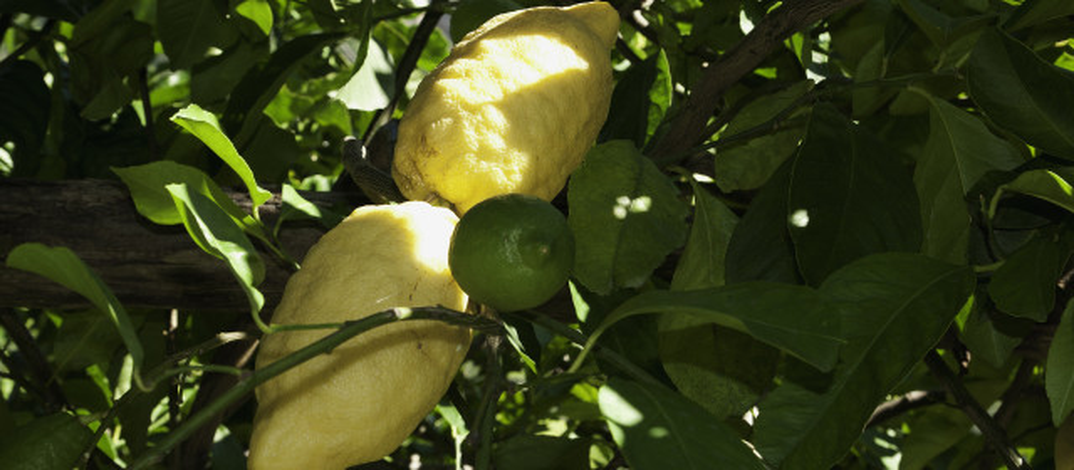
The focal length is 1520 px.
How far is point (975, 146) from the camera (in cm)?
83.1
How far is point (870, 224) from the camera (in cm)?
76.8
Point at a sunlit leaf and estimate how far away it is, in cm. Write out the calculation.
Location: (222, 240)
Opposite edges: (177, 185), (264, 302)
Apparent span = √((264 - 177)² + (302 - 185)²) = 146 px
Physical span ≈ 6.2 cm
Depth = focal length · physical span / apparent span = 1520 · 6.2 / 146 = 64.5 cm
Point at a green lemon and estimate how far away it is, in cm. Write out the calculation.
Location: (512, 252)
Opposite edges: (448, 264), (573, 240)
Apparent span = √((573 - 448)² + (264 - 240)²) = 127 px
Physical span ≈ 5.5 cm
Depth = focal length · physical span / apparent span = 1520 · 5.5 / 127 = 65.8 cm
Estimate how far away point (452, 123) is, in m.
0.729
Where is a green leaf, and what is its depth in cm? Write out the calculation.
Location: (750, 314)
Opposite edges: (616, 308), (838, 328)
Apparent span = √((838 - 616)² + (328 - 308)²) = 223 px
Physical span ≈ 9.1 cm
Depth = focal length · physical span / apparent span = 1520 · 9.1 / 223 = 62.0 cm
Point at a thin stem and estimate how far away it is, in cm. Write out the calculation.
Location: (583, 343)
Opposite edges: (504, 314), (662, 385)
Apparent span = √((662 - 504)² + (385 - 314)²) = 173 px
Physical span ≈ 7.7 cm
Depth = focal length · physical span / apparent span = 1520 · 7.7 / 173 = 67.7 cm
